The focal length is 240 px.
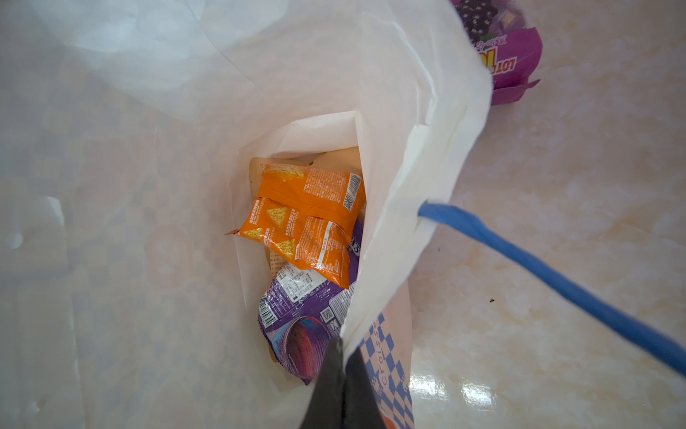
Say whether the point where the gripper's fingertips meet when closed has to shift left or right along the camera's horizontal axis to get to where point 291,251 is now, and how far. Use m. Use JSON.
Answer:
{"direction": "left", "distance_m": 0.049}

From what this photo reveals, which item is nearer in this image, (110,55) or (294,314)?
(110,55)

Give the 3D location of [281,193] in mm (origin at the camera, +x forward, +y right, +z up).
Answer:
(263, -65, 22)

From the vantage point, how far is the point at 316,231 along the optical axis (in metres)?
0.250

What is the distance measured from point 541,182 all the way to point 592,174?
5.1 cm

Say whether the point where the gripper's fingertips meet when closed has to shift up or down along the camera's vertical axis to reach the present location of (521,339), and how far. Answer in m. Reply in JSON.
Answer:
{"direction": "down", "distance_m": 0.083}

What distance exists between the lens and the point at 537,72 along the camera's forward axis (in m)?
0.313

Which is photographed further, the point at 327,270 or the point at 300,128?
the point at 300,128

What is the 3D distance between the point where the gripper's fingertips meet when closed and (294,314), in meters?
0.186

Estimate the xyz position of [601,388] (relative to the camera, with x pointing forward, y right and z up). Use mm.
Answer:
(250, 272, -169)

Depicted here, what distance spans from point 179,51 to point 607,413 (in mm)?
457

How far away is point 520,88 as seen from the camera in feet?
0.906

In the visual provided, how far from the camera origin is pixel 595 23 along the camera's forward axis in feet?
0.995

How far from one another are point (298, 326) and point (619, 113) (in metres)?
0.437

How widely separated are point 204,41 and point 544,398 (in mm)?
415

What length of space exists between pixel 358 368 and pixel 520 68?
1.078ft

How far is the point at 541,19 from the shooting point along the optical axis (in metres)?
0.322

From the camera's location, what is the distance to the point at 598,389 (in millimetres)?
250

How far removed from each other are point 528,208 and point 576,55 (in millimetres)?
195

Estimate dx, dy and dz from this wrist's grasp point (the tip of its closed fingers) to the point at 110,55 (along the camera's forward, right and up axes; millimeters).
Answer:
(13, -102, 117)

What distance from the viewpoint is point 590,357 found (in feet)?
0.839

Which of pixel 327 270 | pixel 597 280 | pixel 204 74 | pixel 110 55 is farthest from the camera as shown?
pixel 597 280

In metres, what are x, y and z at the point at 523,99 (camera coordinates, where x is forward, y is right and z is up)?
(0.314, 0.238, 0.142)

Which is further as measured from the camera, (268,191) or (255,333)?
(255,333)

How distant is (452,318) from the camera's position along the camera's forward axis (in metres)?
0.299

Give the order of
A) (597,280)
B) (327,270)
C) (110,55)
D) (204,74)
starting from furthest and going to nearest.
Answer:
(597,280) > (327,270) > (204,74) > (110,55)

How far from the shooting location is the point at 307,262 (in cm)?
24.5
